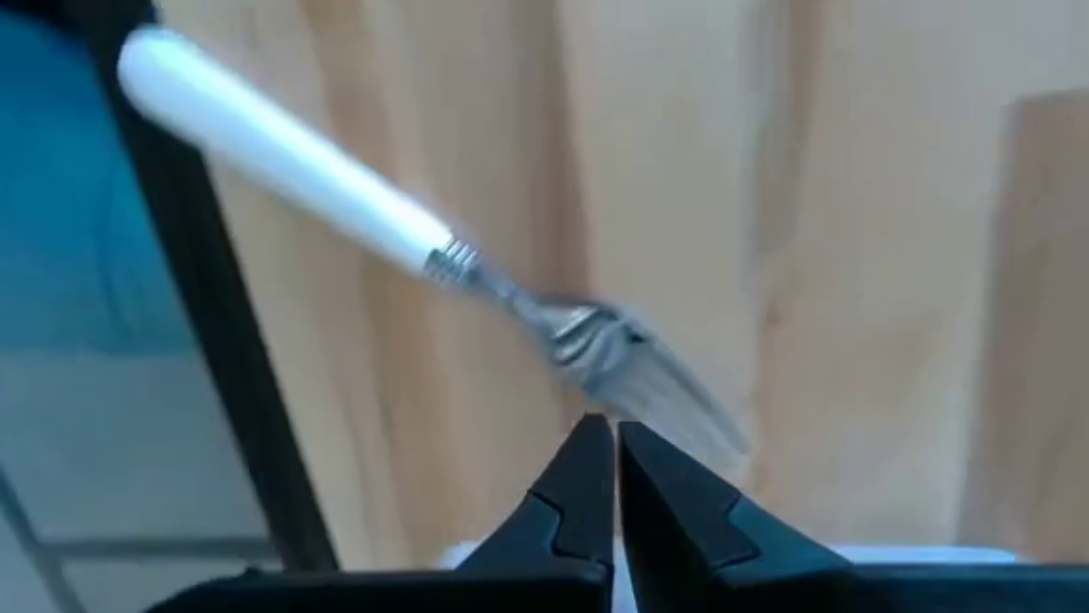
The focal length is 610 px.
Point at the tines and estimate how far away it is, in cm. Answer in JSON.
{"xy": [636, 375], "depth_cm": 15.3}
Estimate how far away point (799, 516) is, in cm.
16.2
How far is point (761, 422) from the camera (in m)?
0.153
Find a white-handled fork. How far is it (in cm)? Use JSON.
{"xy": [313, 160], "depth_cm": 13.9}
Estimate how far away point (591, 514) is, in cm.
6.9
